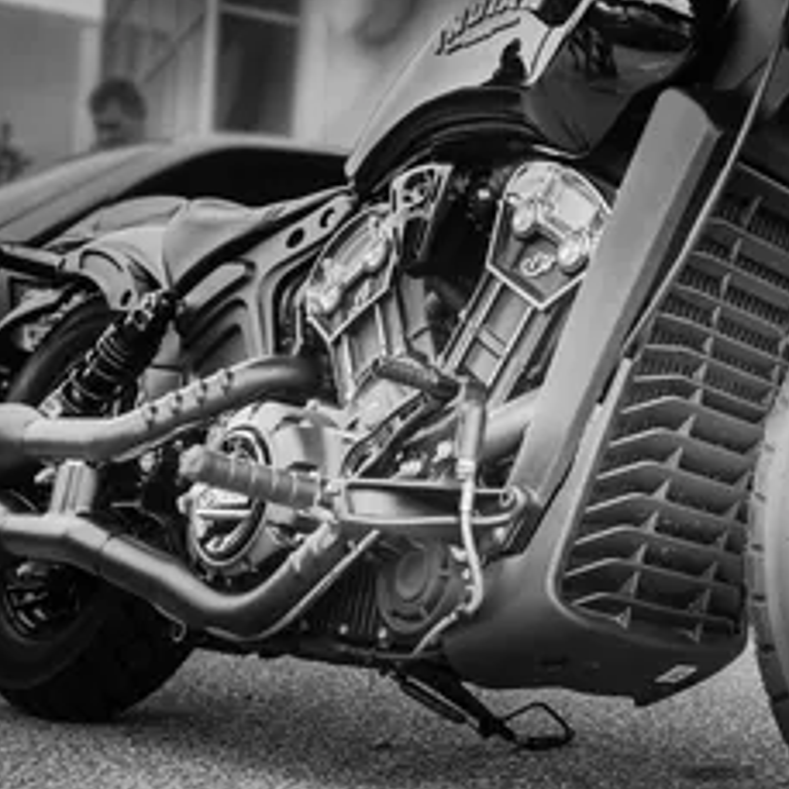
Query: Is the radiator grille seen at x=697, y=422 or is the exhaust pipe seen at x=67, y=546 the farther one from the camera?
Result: exhaust pipe
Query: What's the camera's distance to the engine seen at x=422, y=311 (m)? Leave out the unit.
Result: 1.98
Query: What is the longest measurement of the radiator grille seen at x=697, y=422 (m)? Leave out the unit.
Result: 0.47
